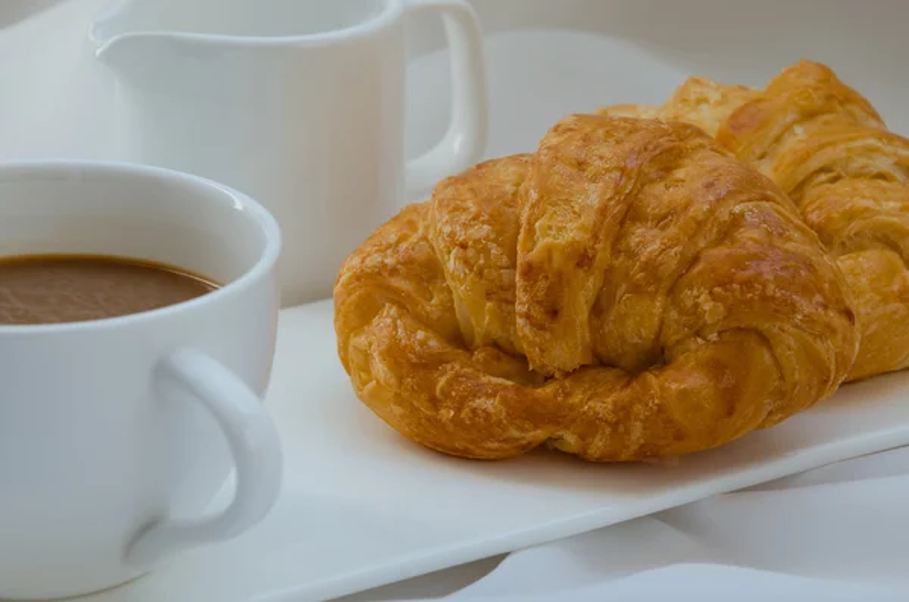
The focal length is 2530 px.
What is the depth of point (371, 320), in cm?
66.2
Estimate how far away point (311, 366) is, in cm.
70.1
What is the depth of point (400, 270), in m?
0.66
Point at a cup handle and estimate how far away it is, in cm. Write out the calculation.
Location: (243, 449)
Edge pixels: (205, 542), (231, 372)
Size in pixels = sqrt((231 - 205)^2 + (542 - 372)^2) = 172 px
Real size: about 3.7 cm
Distance = focal length * real size / size in pixels = 2530 * 3.7 / 172 = 54.4 cm
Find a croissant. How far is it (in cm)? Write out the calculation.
Location: (594, 302)
Edge pixels: (335, 320), (844, 284)
Size in pixels = sqrt((844 - 335)^2 + (320 - 284)^2) = 510 px
Real size: about 12.8 cm
Distance = focal length * real size / size in pixels = 2530 * 12.8 / 510 = 63.5 cm
